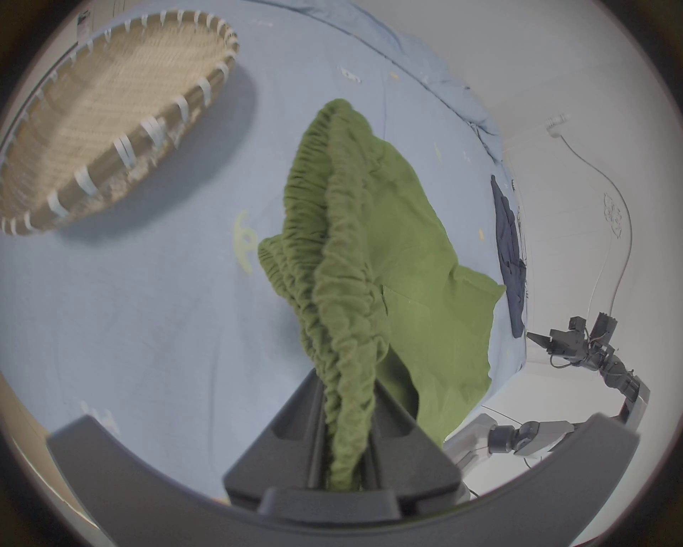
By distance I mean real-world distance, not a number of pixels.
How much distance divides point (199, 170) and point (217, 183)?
0.075ft

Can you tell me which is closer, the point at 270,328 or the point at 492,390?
the point at 270,328

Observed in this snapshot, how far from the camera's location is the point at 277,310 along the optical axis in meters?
0.15

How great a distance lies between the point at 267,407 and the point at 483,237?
0.56 metres

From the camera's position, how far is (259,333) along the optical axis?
0.14 m

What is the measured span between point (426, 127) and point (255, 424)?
0.57 meters

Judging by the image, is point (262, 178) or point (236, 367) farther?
point (262, 178)

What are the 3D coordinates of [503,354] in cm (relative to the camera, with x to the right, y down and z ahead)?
(53.6, 26.7, 45.0)

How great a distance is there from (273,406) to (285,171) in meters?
0.23

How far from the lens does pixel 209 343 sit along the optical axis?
0.403 feet

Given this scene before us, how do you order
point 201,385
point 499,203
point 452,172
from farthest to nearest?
1. point 499,203
2. point 452,172
3. point 201,385

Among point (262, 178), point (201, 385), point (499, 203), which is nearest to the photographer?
point (201, 385)

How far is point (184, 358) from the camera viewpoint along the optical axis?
111mm

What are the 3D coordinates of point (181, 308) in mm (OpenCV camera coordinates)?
(-126, 27, 115)

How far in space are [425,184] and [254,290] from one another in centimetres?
31.0

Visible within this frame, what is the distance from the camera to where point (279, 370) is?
149 millimetres

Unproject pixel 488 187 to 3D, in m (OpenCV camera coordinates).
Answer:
(0.506, -0.298, 0.493)

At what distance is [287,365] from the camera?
0.501ft

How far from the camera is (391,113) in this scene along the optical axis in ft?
0.87

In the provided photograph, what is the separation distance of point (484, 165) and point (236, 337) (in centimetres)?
87.7

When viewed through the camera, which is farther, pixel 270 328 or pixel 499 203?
pixel 499 203

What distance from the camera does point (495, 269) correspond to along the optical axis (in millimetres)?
434

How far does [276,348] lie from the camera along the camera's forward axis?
150 mm
